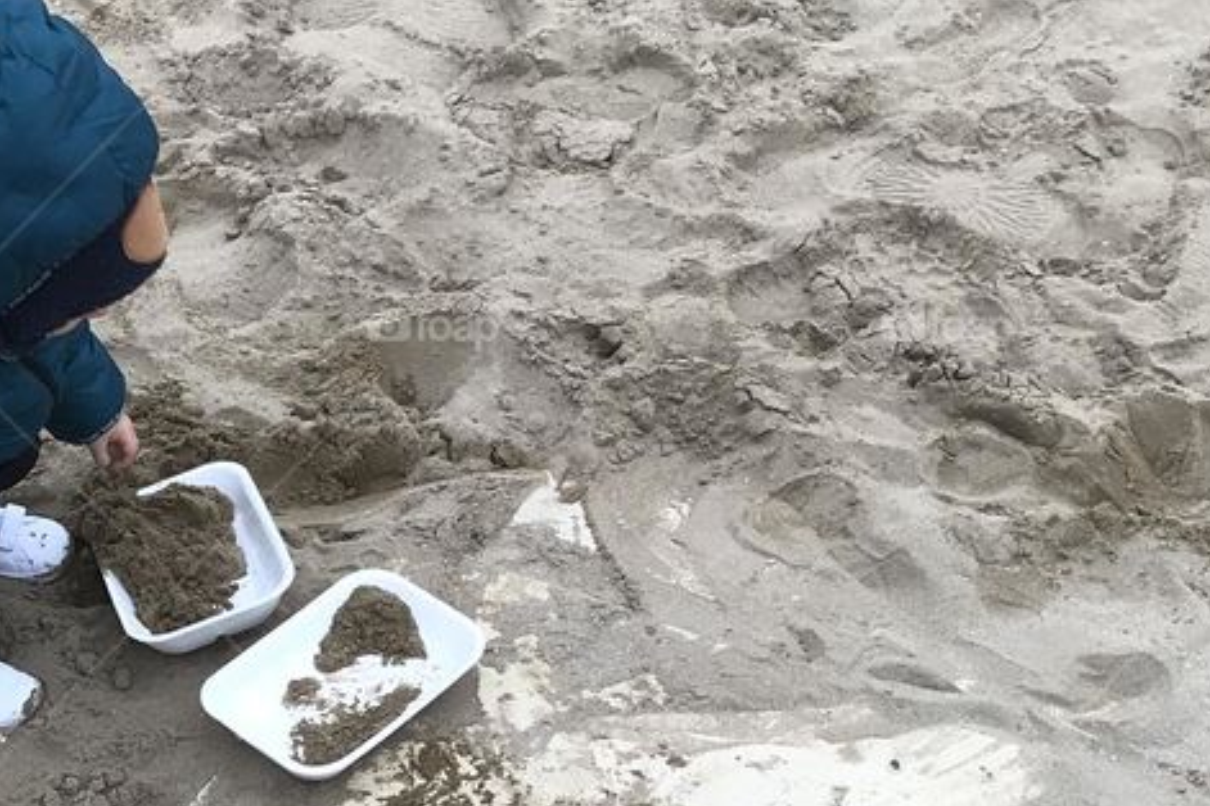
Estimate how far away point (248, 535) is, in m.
3.357
